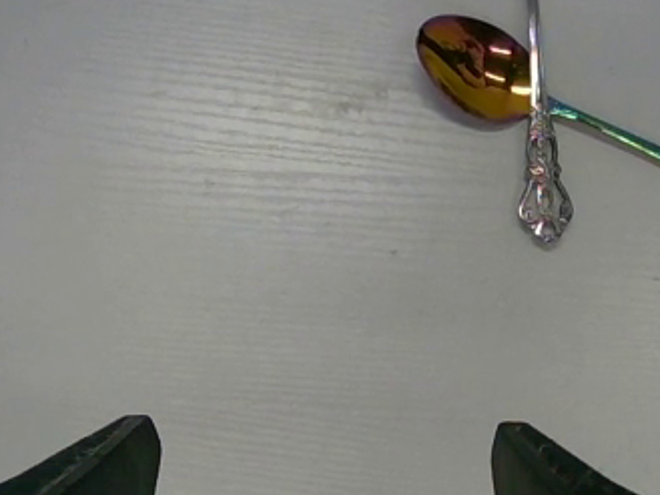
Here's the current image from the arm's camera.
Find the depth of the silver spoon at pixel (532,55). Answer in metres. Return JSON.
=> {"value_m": 0.307}
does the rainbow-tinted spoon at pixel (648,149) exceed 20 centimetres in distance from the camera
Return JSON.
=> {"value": true}
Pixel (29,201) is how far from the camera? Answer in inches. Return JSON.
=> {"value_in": 12.2}
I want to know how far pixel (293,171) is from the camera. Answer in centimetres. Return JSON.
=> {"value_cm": 30.8}
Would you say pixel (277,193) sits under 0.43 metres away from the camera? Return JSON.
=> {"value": true}
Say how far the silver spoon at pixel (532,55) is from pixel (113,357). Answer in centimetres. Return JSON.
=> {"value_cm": 19.8}
